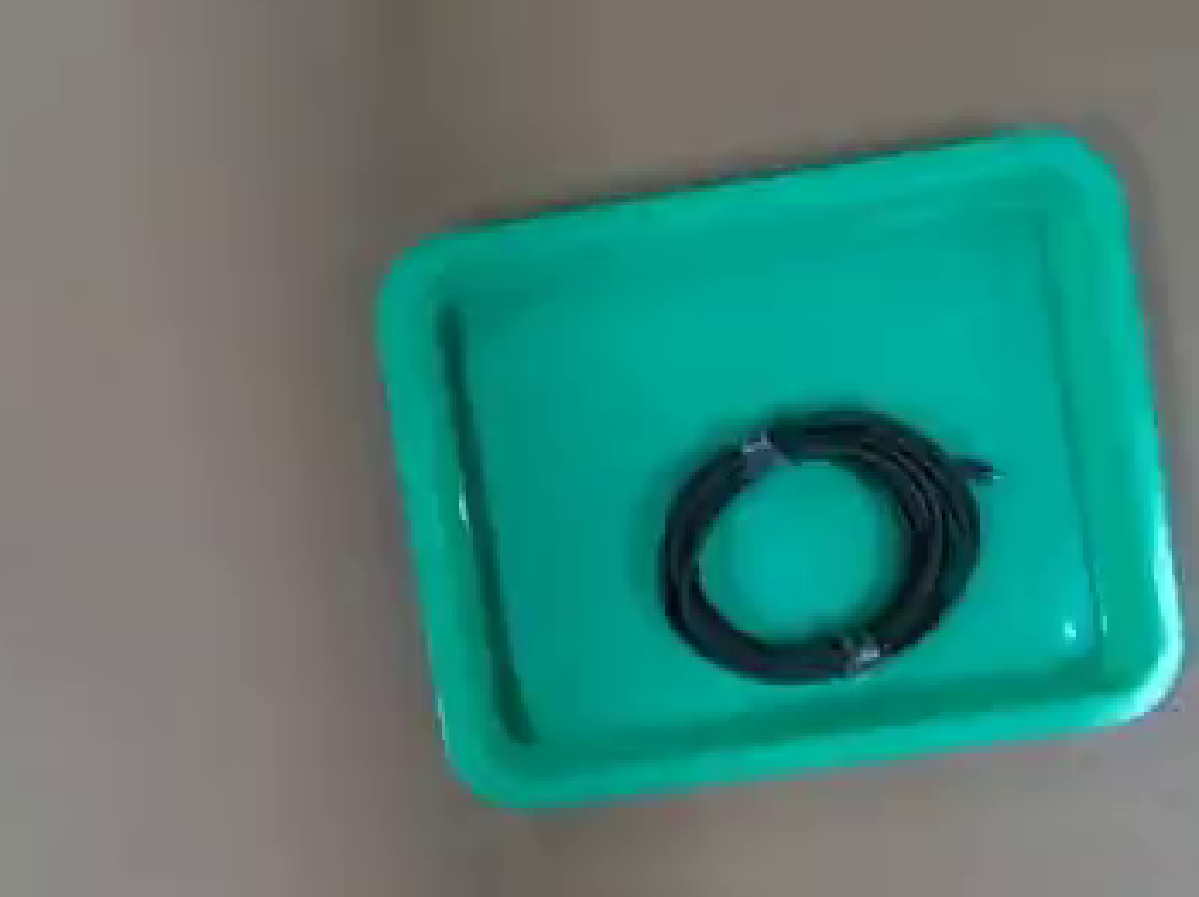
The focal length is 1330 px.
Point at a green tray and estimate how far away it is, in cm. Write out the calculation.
Position in the image: (573, 357)
Endpoints: (410, 528), (1152, 416)
Span in the image = sqrt((1152 - 410)^2 + (528 - 416)^2) = 750 px
Physical span: about 33.4 cm
Depth = focal length * physical span / span in the image = 1330 * 33.4 / 750 = 59.2 cm
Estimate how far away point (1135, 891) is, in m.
0.617
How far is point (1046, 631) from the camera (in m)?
0.616
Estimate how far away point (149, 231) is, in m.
0.639
